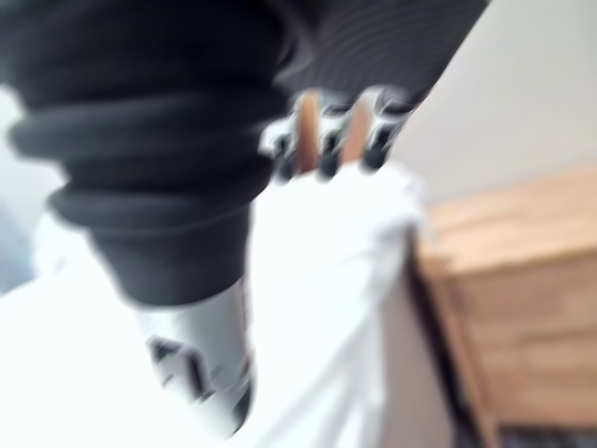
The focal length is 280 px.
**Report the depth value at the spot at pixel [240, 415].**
Roughly 84 mm.

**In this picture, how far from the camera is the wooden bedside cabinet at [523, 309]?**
Roughly 453 mm.

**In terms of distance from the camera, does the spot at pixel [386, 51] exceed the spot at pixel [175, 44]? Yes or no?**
Yes.

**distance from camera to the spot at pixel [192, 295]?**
Roughly 61 mm.

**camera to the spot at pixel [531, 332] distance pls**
Roughly 449 mm.

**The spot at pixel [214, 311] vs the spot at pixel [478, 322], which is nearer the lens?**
The spot at pixel [214, 311].

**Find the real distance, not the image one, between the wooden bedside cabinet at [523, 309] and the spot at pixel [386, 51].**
Roughly 543 mm.

